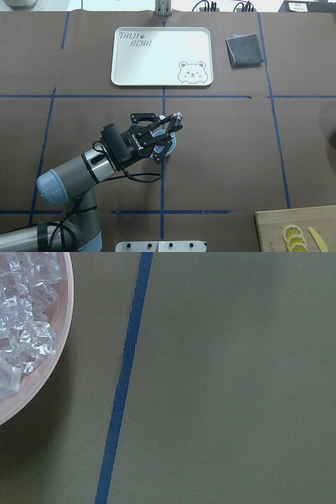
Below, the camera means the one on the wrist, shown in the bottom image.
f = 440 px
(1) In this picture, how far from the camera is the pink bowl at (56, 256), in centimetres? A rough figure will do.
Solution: Around 29 centimetres
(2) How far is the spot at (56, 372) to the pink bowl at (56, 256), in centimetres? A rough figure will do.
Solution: Around 11 centimetres
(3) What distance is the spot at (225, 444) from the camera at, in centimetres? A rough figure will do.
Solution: Around 38 centimetres
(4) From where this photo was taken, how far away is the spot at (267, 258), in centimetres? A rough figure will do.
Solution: Around 37 centimetres
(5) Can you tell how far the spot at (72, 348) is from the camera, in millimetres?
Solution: Around 364 millimetres
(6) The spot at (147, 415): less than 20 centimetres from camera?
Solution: No
